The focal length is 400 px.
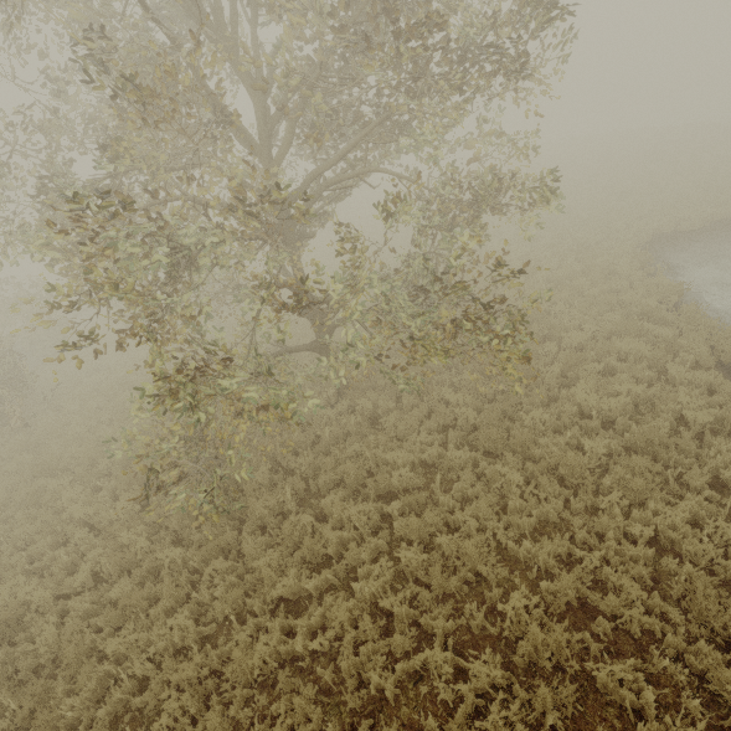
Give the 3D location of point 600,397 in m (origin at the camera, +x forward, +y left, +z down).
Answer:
(9.28, -5.52, 0.76)

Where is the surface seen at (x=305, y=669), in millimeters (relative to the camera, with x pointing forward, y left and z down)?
(5954, 887, 4551)

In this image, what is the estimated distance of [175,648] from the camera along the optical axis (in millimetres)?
6677

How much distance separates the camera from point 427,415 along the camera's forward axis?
10160 millimetres

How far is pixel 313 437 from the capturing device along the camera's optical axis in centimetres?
1032

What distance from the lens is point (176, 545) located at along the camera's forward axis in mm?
8625

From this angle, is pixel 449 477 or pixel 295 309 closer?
pixel 295 309

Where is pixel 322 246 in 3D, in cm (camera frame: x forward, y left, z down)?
(2791, 303, -836)

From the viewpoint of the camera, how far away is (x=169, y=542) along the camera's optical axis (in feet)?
28.1

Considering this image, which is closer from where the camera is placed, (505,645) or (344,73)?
(505,645)

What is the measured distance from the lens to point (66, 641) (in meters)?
6.91

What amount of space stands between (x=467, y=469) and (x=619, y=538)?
9.32 ft

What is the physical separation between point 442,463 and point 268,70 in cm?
910

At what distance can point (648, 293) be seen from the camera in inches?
482

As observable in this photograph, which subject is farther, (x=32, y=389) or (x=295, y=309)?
(x=32, y=389)

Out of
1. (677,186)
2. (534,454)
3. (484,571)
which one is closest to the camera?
(484,571)

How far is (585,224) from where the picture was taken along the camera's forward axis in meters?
19.3

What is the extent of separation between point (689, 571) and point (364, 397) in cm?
727

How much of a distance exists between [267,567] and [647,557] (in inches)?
237

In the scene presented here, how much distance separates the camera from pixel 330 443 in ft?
32.7

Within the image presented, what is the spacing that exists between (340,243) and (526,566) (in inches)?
246

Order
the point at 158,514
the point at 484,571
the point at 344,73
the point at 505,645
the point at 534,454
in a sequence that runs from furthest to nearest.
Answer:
the point at 158,514
the point at 344,73
the point at 534,454
the point at 484,571
the point at 505,645

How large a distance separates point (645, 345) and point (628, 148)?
31659mm
